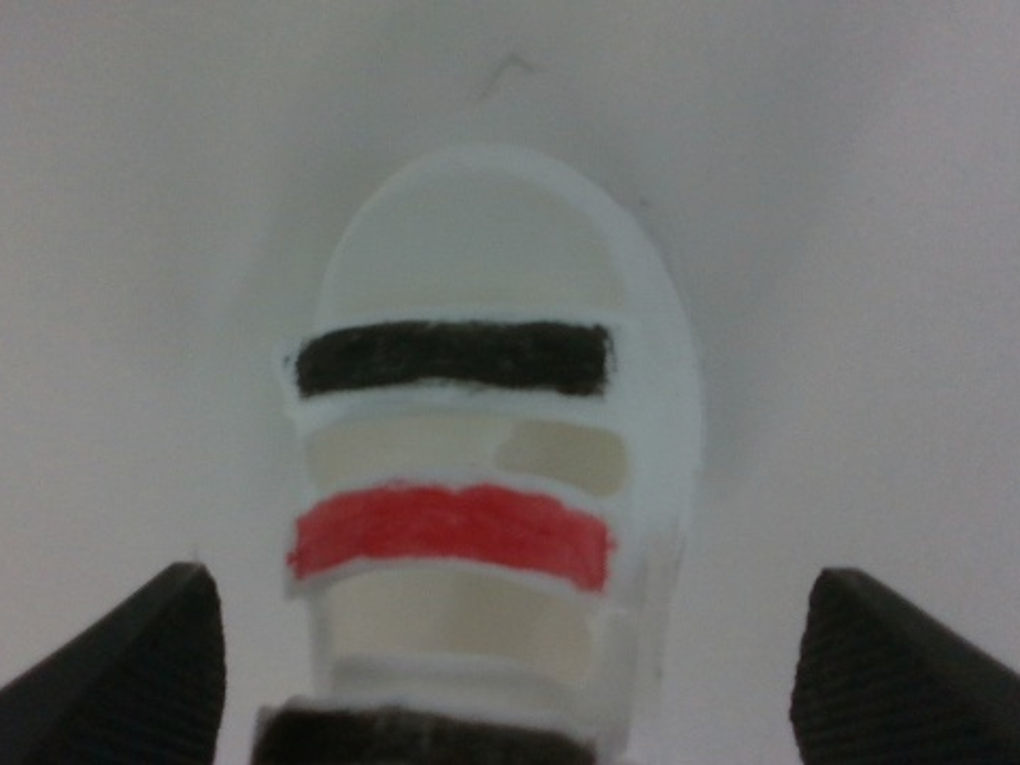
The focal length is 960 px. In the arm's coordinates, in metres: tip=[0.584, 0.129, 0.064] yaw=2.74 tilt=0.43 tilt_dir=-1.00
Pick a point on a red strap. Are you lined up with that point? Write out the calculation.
Red strap: at (453, 530)
Spot straight below the gripper: (513, 631)
Offset right in the image ~ -0.009 m
Offset up in the image ~ 0.011 m
Image right, in the arm's axes = (cos(yaw), sin(yaw)) = (cos(2.74), sin(2.74)) = (-0.920, 0.391)
Image up, in the arm's axes = (-sin(yaw), cos(yaw)) = (-0.391, -0.920)
Move = offset right * image right + offset up * image up = -0.009 * (-0.920, 0.391) + 0.011 * (-0.391, -0.920) = (0.004, -0.014) m
New position = tip + move = (0.584, 0.129) + (0.004, -0.014) = (0.588, 0.115) m
Length of the move = sqrt(0.004**2 + (-0.014)**2) = 0.015 m
Lined up (within 0.02 m)? 0.015 < 0.02, so yes
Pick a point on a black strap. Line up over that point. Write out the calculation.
Black strap: at (453, 355)
Spot straight below the gripper: (513, 631)
Offset right in the image ~ -0.013 m
Offset up in the image ~ 0.034 m
Image right, in the arm's axes = (cos(yaw), sin(yaw)) = (cos(2.74), sin(2.74)) = (-0.920, 0.391)
Image up, in the arm's axes = (-sin(yaw), cos(yaw)) = (-0.391, -0.920)
Move = offset right * image right + offset up * image up = -0.013 * (-0.920, 0.391) + 0.034 * (-0.391, -0.920) = (-0.001, -0.036) m
New position = tip + move = (0.584, 0.129) + (-0.001, -0.036) = (0.583, 0.093) m
Length of the move = sqrt((-0.001)**2 + (-0.036)**2) = 0.036 m
Lined up before the move (within 0.02 m)? 0.036 >= 0.02, so no
